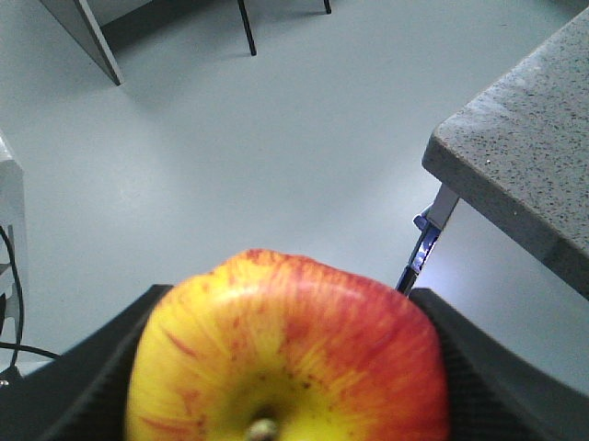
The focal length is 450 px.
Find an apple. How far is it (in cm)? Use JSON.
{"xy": [274, 346], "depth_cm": 8.3}
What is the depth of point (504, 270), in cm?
39.3
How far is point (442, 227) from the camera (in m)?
0.44
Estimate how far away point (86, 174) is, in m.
1.40
